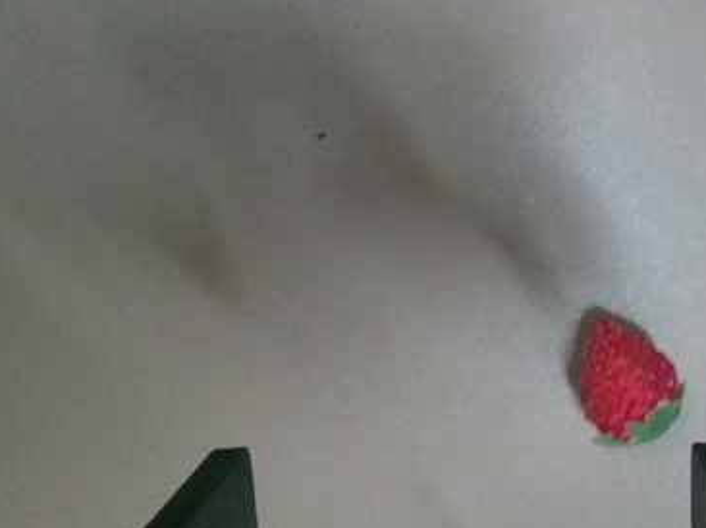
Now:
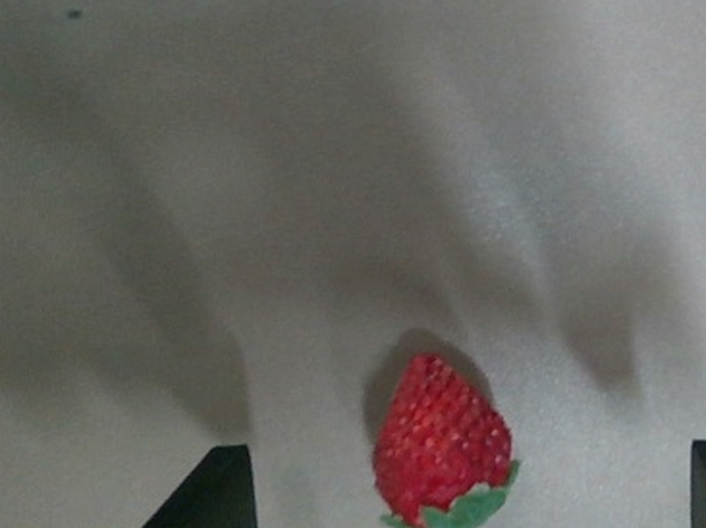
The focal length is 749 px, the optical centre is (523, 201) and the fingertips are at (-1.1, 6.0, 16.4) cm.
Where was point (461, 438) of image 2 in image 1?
[642, 372]
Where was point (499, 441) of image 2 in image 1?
[667, 371]
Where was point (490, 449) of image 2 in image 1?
[663, 377]
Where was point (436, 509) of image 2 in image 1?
[636, 422]
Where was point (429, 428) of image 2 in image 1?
[618, 370]
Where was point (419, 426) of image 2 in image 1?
[611, 370]
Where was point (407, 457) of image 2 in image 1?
[608, 391]
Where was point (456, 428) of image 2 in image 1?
[637, 366]
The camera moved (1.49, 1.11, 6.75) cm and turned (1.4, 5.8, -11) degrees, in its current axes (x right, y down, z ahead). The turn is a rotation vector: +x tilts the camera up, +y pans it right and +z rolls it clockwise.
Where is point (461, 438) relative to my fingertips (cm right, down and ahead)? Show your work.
In image 1: (642, 372)
Lens distortion: small
With the camera's turn undone = (642, 372) rotated by (-1.4, -5.8, 11) degrees = (530, 402)
Disparity in x = 530 − 461 = 69 px
Pixels from centre = 530 − 523 = 7 px
Depth = (focal length × move right − pixels from centre × move ahead) ÷ disparity = (749 × 1.49 − 7 × 6.75) ÷ 69 = (1116.01 − 47.25) ÷ 69 = 1068.76 ÷ 69 = 15.5 cm
Right of the camera = (x − centre x) × depth ÷ focal length = (461 − 523) × 15.5 ÷ 749 = -1.3 cm
Down from the camera = (y − centre y) × depth ÷ focal length = (438 − 201) × 15.5 ÷ 749 = 4.9 cm
Offset = (right, down, depth) − fingertips = (-1.3, 4.9, 15.5) − (-1.1, 6.0, 16.4) = (-0.2, -1.1, -0.9) cm
Between the fingers? maybe
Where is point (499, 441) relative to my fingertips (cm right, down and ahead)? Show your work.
In image 1: (667, 371)
Lens distortion: small
With the camera's turn undone = (667, 371) rotated by (-1.4, -5.8, 11) degrees = (554, 405)
Disparity in x = 554 − 499 = 55 px
Pixels from centre = 554 − 523 = 31 px
Depth = (focal length × move right − pixels from centre × move ahead) ÷ disparity = (749 × 1.49 − 31 × 6.75) ÷ 55 = (1116.01 − 209.25) ÷ 55 = 906.76 ÷ 55 = 16.5 cm
Right of the camera = (x − centre x) × depth ÷ focal length = (499 − 523) × 16.5 ÷ 749 = -0.5 cm
Down from the camera = (y − centre y) × depth ÷ focal length = (441 − 201) × 16.5 ÷ 749 = 5.3 cm
Offset = (right, down, depth) − fingertips = (-0.5, 5.3, 16.5) − (-1.1, 6.0, 16.4) = (0.6, -0.7, 0.1) cm
Between the fingers? yes
